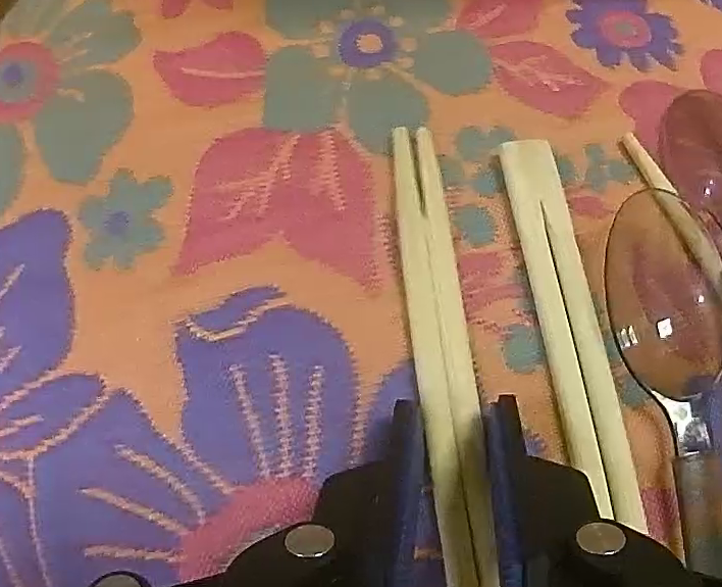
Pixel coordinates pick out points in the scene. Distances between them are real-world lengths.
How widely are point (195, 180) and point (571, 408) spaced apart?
0.107 m

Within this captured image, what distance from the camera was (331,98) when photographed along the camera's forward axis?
0.549 ft

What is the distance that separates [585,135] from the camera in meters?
0.162

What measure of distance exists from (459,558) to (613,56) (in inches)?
5.98

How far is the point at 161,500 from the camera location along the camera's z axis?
0.412ft

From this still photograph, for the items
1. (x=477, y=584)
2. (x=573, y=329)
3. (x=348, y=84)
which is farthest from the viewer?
(x=348, y=84)

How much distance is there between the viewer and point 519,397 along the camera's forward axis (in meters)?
0.133

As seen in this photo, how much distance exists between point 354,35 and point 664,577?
164 mm

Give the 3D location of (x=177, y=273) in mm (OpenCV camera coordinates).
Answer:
(-44, -5, 146)

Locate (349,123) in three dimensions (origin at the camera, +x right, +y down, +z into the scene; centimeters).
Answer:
(-0.4, -4.5, 16.3)

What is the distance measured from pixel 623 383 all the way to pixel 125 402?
113 mm

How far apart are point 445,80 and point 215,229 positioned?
0.251 feet

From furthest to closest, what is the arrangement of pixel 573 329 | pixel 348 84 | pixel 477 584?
pixel 348 84 → pixel 573 329 → pixel 477 584

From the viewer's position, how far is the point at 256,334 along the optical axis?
0.140 meters

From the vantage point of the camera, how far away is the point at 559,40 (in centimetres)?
17.7

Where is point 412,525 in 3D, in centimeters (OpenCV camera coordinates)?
(0.7, 3.5, 9.0)

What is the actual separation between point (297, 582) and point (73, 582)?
7.7cm

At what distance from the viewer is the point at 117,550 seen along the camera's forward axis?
12.1cm

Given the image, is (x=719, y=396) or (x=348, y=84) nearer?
(x=719, y=396)

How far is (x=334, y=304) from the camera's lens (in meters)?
0.143

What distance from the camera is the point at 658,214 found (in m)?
0.143

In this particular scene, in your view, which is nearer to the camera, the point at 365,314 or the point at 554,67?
the point at 365,314

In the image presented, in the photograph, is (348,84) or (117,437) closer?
(117,437)
